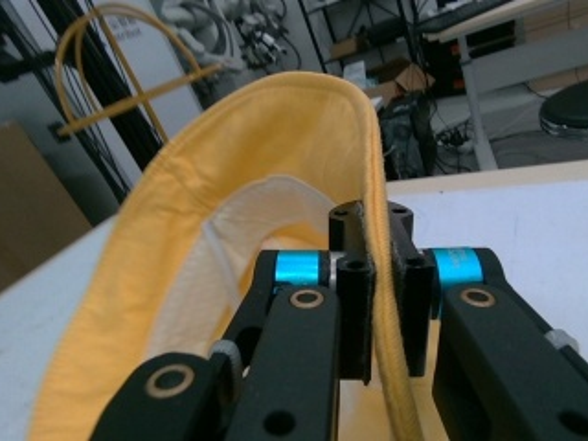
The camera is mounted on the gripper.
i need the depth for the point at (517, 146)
174.8 cm.
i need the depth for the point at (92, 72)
138.0 cm.
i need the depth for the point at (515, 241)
27.9 cm.
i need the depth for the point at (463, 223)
32.2 cm.
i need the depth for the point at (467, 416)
6.6 cm.
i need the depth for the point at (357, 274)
7.9 cm.
